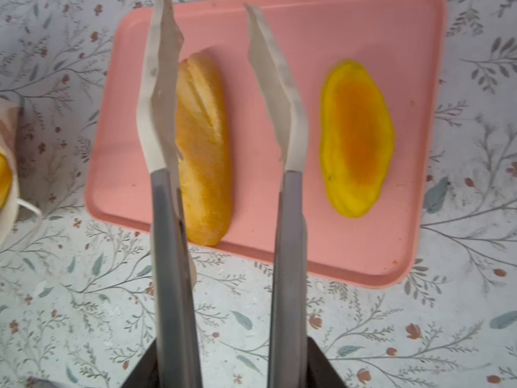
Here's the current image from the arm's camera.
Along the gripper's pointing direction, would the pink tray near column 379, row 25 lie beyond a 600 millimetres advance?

nope

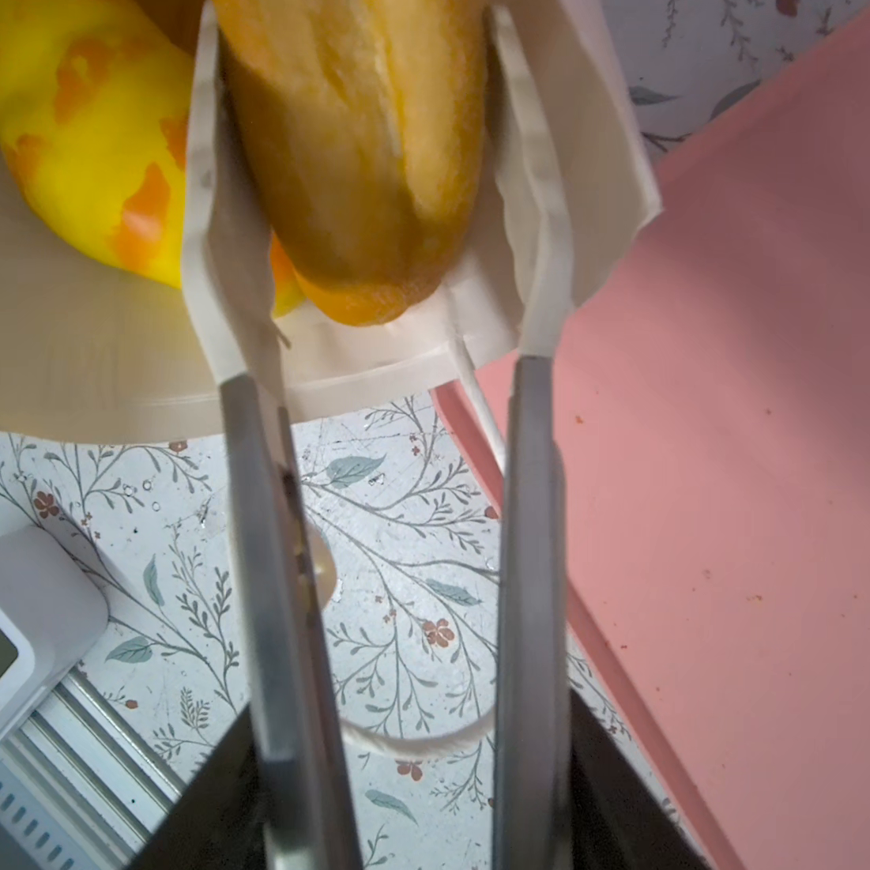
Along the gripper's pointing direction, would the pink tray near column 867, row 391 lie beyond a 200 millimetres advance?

nope

